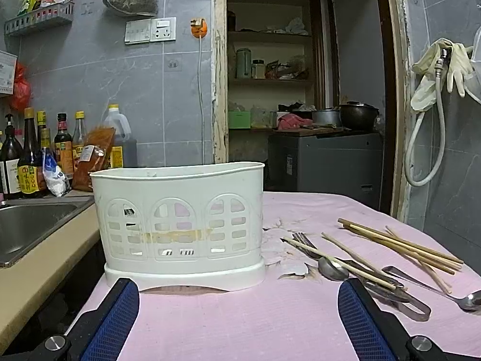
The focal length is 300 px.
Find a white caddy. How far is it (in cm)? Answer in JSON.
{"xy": [179, 216], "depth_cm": 28.0}
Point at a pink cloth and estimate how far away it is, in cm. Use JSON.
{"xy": [234, 360], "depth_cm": 20.0}
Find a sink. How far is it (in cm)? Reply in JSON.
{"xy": [8, 230], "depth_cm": 64.3}
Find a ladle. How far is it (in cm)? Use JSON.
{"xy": [474, 301], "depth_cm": 22.3}
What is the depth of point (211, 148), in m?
0.948
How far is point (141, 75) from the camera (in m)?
0.859
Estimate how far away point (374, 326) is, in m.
0.080
